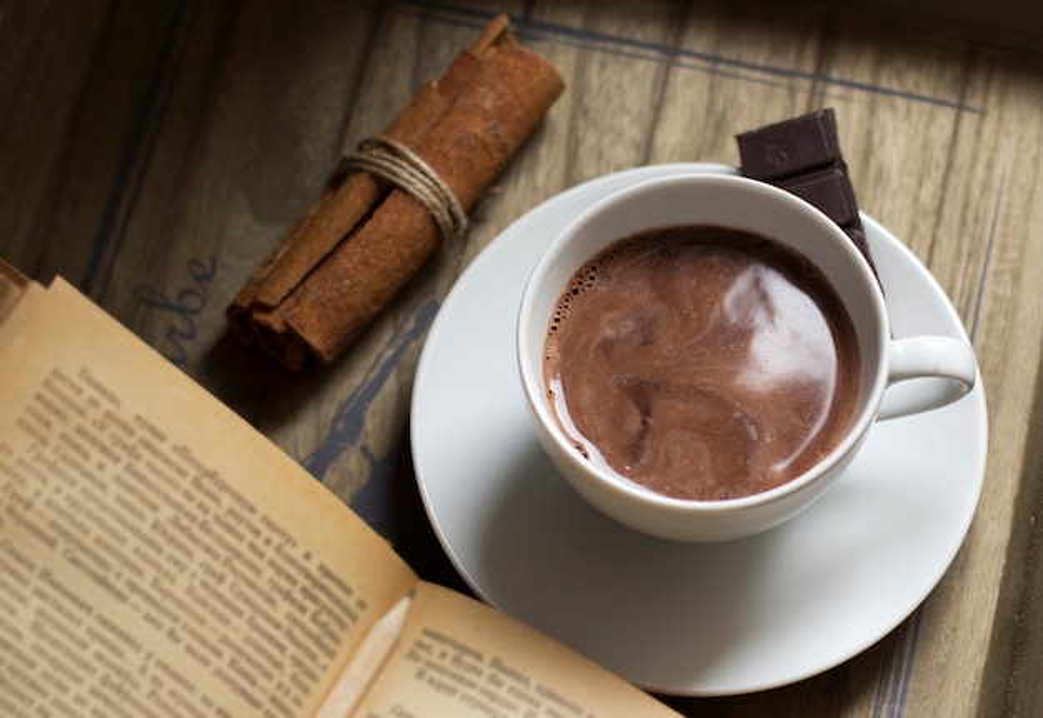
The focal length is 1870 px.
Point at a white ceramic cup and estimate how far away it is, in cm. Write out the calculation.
Location: (793, 232)
Endpoints: (520, 319), (973, 375)
Size in pixels = sqrt((973 - 520)**2 + (375 - 319)**2) = 456 px
Actual size ~ 10.8 cm
Distance from the camera = focal length * actual size / size in pixels = 1870 * 10.8 / 456 = 44.3 cm
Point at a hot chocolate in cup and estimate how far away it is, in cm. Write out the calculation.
Location: (713, 355)
Endpoints: (517, 342), (977, 372)
Size in pixels = sqrt((977 - 517)**2 + (372 - 342)**2) = 461 px
Actual size ~ 11.2 cm
Distance from the camera = focal length * actual size / size in pixels = 1870 * 11.2 / 461 = 45.4 cm
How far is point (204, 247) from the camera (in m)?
0.538
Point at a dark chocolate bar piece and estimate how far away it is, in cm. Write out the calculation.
Location: (807, 167)
Endpoints: (762, 127), (875, 267)
Size in pixels = sqrt((875 - 762)**2 + (267 - 127)**2) = 180 px
Actual size ~ 4.6 cm
Distance from the camera = focal length * actual size / size in pixels = 1870 * 4.6 / 180 = 47.8 cm
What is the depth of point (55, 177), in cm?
53.2
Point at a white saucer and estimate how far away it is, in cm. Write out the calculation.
Location: (657, 580)
Endpoints: (412, 435), (947, 565)
Size in pixels = sqrt((947 - 412)**2 + (565 - 435)**2) = 551 px
Actual size ~ 13.8 cm
Distance from the camera = focal length * actual size / size in pixels = 1870 * 13.8 / 551 = 46.8 cm
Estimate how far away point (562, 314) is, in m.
0.461
